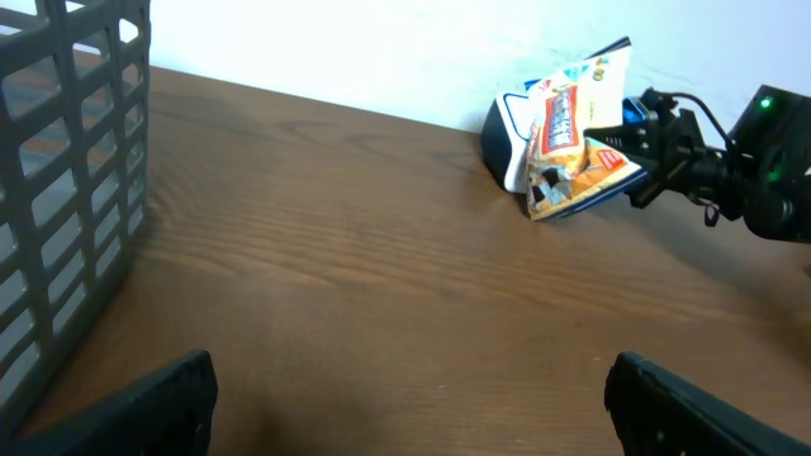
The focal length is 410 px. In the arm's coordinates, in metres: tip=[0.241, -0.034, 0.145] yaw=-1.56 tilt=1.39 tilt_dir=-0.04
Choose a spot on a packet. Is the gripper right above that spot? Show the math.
Packet: pixel (581, 171)
Spot straight below the gripper: below the picture
Error right in the picture ≈ 0.211 m
Error up in the picture ≈ 0.334 m
Picture right, in the arm's axes = (cos(yaw), sin(yaw)) = (cos(-1.56), sin(-1.56)) = (0.011, -1.000)
Picture up, in the arm's axes = (-sin(yaw), cos(yaw)) = (1.000, 0.011)
Move = error right * picture right + error up * picture up = 0.211 * (0.011, -1.000) + 0.334 * (1.000, 0.011) = (0.336, -0.207) m
New position = tip + move = (0.241, -0.034) + (0.336, -0.207) = (0.577, -0.241) m
Distance to move = sqrt(0.336^2 + (-0.207)^2) = 0.395 m
Lined up (within 0.02 m)? 0.395 >= 0.02, so no
